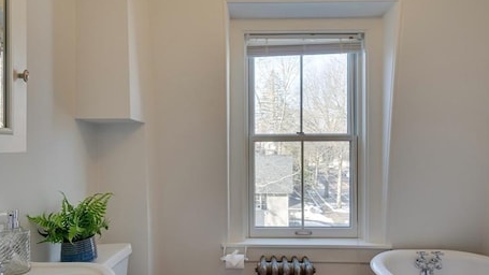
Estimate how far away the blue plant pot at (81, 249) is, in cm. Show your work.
Opposite edges: (60, 249), (97, 249)
Actual size ≈ 15.3 cm
Apparent size = 97 − 60 = 37 px
Focal length ≈ 280 px
Depth = focal length × actual size / apparent size = 280 × 15.3 / 37 = 115.8 cm
